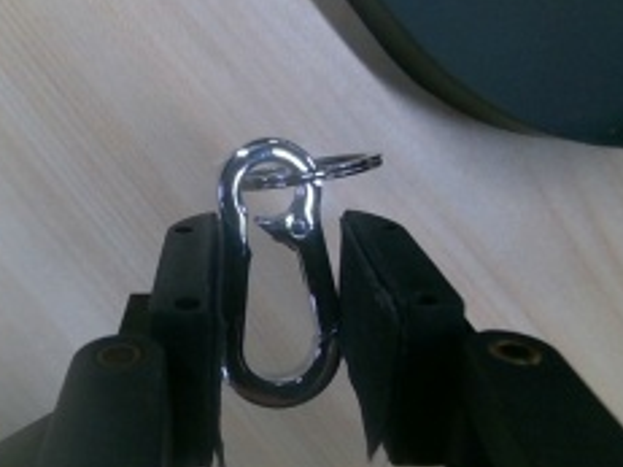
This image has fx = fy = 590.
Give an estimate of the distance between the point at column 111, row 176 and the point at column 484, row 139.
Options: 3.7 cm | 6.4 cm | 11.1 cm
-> 11.1 cm
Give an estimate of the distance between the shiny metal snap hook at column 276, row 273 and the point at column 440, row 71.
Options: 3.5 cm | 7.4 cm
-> 7.4 cm
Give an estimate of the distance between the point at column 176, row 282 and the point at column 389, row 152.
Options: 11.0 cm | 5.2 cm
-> 11.0 cm
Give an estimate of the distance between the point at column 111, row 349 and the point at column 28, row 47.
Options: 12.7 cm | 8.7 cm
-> 12.7 cm
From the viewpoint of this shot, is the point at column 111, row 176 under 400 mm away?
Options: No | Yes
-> Yes
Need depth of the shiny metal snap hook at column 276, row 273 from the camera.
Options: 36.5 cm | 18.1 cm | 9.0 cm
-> 18.1 cm
